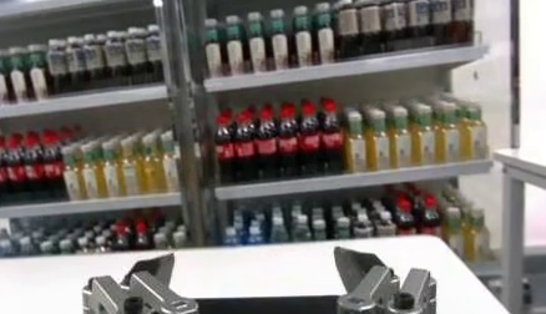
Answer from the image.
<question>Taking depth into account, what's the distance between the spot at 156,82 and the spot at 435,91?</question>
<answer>distance from the spot at 156,82 to the spot at 435,91 is roughly 1.04 metres</answer>
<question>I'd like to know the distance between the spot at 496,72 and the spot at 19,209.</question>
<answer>In the real scene, the spot at 496,72 and the spot at 19,209 are separated by 1.72 metres, point to point.</answer>
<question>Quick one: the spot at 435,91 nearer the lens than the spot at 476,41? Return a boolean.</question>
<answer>False</answer>
